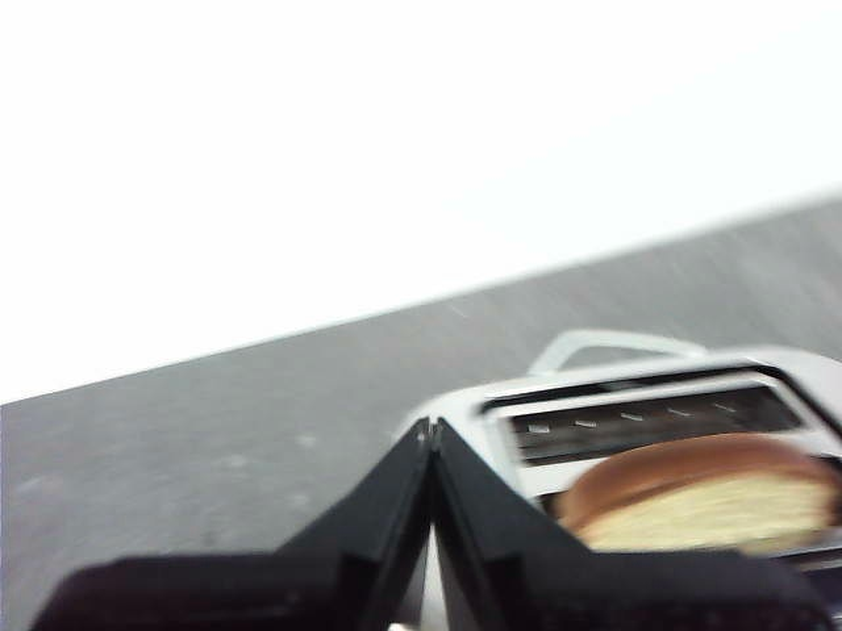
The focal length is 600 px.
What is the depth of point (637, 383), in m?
0.316
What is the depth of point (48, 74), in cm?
52.7
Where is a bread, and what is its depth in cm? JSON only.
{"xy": [746, 492], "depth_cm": 21.2}
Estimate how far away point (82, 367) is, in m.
0.664
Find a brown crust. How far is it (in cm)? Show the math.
Pixel: (629, 476)
Edge pixels: (558, 496), (806, 455)
Span in pixels = sqrt((806 - 558)^2 + (496 - 455)^2) = 251 px
Actual span: about 9.2 cm
Distance from the camera = focal length * actual span / span in pixels = 600 * 9.2 / 251 = 22.0 cm
